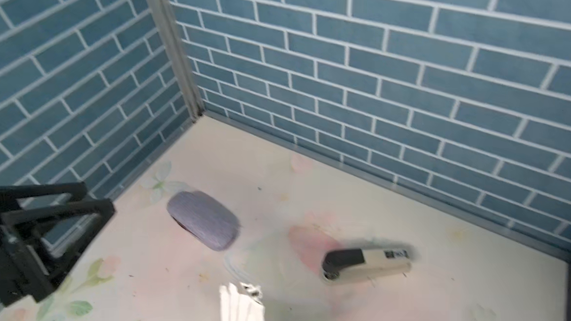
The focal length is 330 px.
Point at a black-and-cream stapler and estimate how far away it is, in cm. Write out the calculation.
Position in the image: (367, 264)
Edge pixels: (321, 267), (412, 262)
Span in the image = sqrt((412 - 321)^2 + (267 - 262)^2) = 91 px
True span ≈ 15.7 cm
Depth = focal length * true span / span in the image = 330 * 15.7 / 91 = 56.9 cm
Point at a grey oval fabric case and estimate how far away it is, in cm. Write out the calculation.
Position in the image: (206, 225)
Edge pixels: (191, 233), (217, 201)
Span in the image = sqrt((217 - 191)^2 + (233 - 201)^2) = 41 px
True span ≈ 8.4 cm
Depth = focal length * true span / span in the image = 330 * 8.4 / 41 = 67.6 cm
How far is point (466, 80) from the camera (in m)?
0.48
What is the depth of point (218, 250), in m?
0.63
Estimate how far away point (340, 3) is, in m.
0.53
